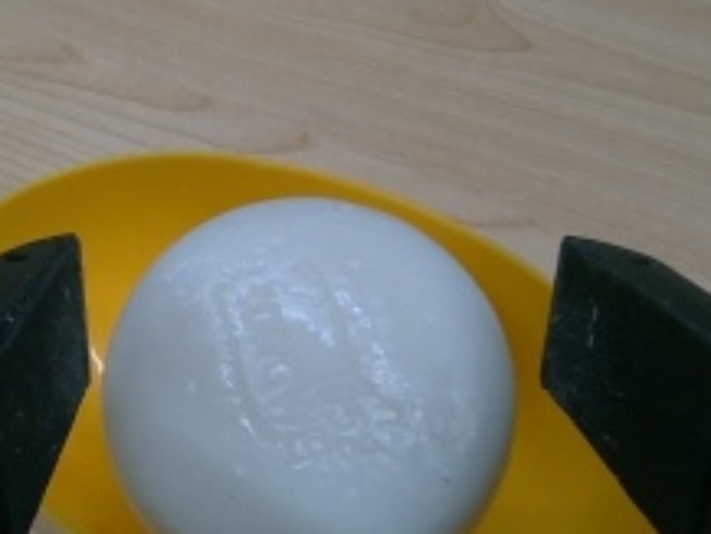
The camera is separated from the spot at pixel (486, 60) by 22.5 cm.
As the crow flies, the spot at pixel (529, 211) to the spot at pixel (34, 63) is 15.6 cm.
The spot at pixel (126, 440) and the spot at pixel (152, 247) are 4.8 cm apart.
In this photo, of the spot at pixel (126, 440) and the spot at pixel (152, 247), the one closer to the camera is the spot at pixel (126, 440).
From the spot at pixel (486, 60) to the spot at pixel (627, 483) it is 16.2 cm.
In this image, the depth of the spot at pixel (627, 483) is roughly 8.9 cm.
